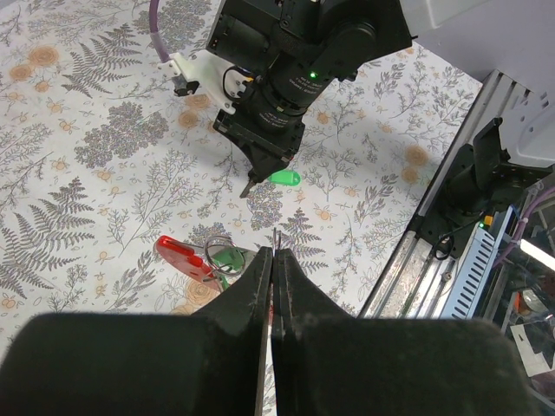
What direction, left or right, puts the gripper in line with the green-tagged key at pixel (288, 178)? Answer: right
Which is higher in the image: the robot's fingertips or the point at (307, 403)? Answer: the robot's fingertips
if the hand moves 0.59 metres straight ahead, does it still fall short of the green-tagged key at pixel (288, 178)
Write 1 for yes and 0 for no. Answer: 0
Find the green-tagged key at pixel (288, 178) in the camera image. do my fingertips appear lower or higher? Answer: lower
